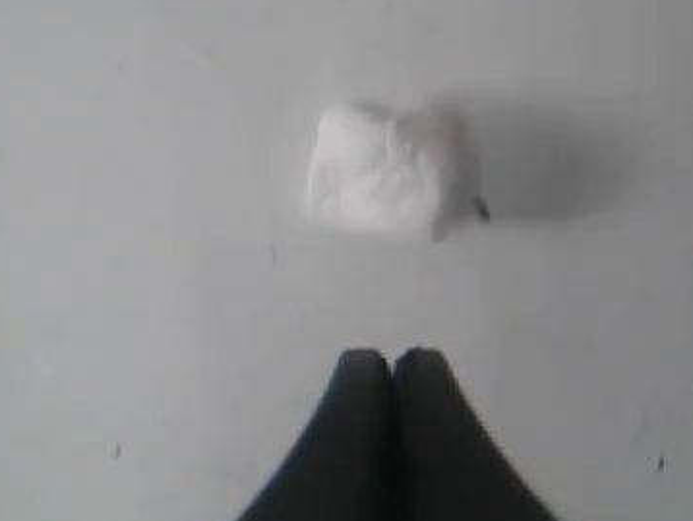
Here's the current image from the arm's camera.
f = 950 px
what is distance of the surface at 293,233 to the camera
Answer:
Estimated at 0.186 meters.
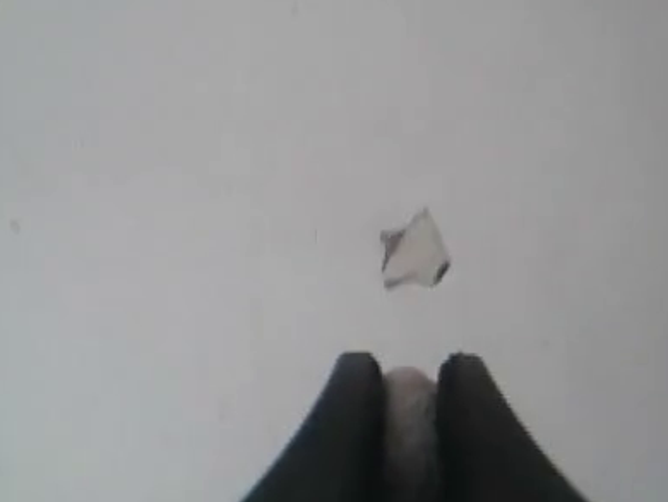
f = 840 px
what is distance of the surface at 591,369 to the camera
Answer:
Estimated at 0.254 meters.
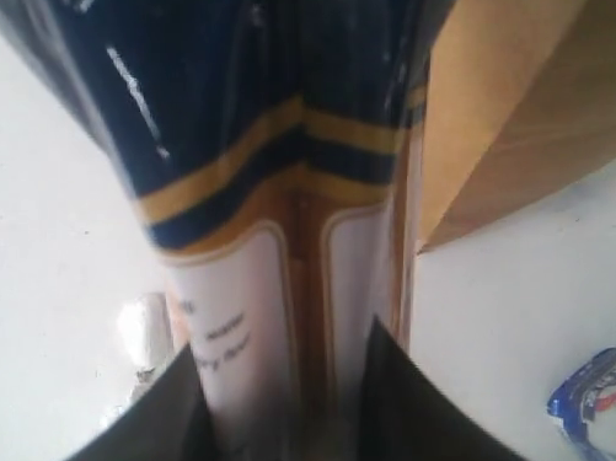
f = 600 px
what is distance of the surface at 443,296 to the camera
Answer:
Estimated at 0.311 meters.
